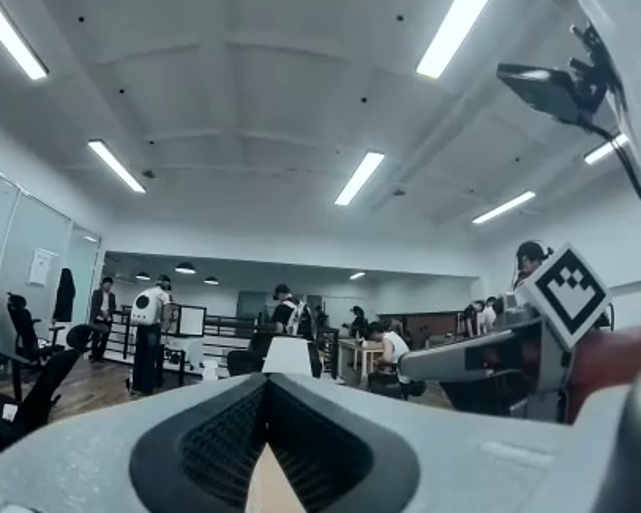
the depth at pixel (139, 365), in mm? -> 2336 millimetres.
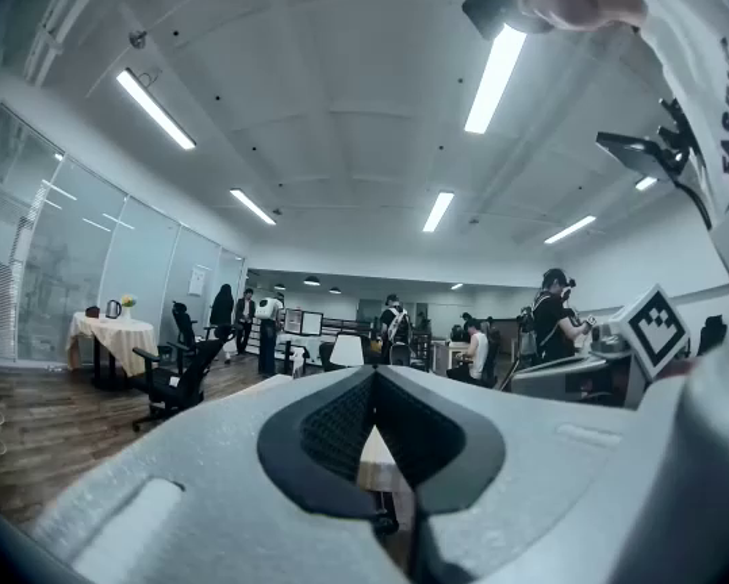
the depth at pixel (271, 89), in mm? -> 1796 millimetres.
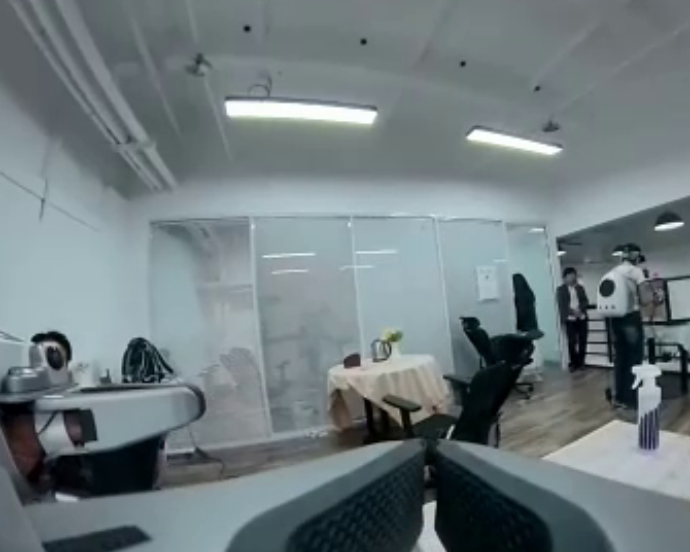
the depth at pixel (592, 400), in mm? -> 2565 millimetres.
